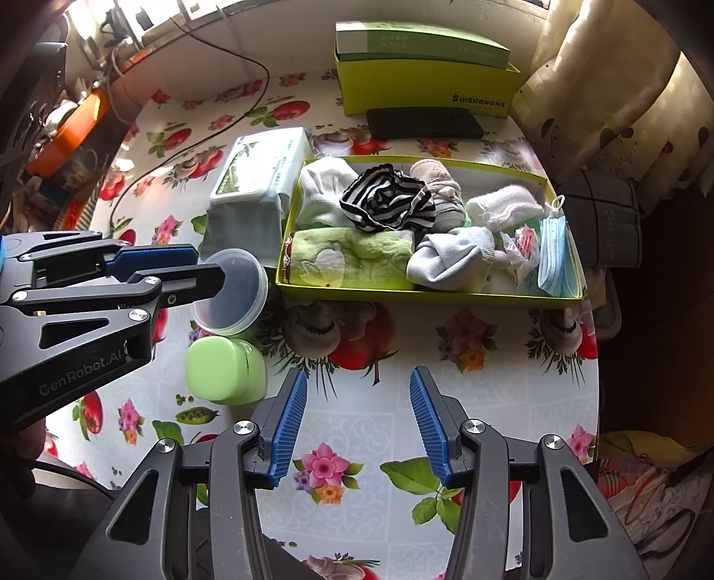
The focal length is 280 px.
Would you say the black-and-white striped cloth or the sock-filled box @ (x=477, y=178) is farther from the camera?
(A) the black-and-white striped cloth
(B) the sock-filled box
(B) the sock-filled box

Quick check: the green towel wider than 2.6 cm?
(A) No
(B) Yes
(B) Yes

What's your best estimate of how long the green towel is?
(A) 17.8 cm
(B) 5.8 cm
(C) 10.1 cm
(C) 10.1 cm

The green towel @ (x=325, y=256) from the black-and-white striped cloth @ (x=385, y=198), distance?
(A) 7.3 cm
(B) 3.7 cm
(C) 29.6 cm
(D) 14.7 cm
(A) 7.3 cm

